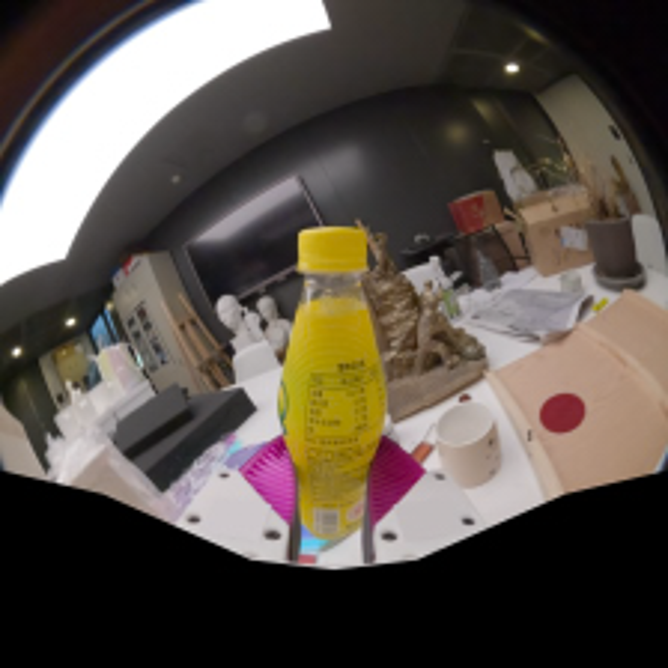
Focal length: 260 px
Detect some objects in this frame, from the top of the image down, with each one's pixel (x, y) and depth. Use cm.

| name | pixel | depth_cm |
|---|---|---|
| white plastic bag | [517, 180] | 158.7 |
| cardboard box | [478, 210] | 175.7 |
| black television | [254, 246] | 243.4 |
| white bust statue | [228, 308] | 246.9 |
| newspaper | [523, 314] | 58.7 |
| white bust statue | [251, 320] | 255.1 |
| white bust statue | [278, 332] | 247.7 |
| brown rock sculpture | [427, 359] | 57.2 |
| black box | [165, 413] | 75.1 |
| white mug | [466, 433] | 33.0 |

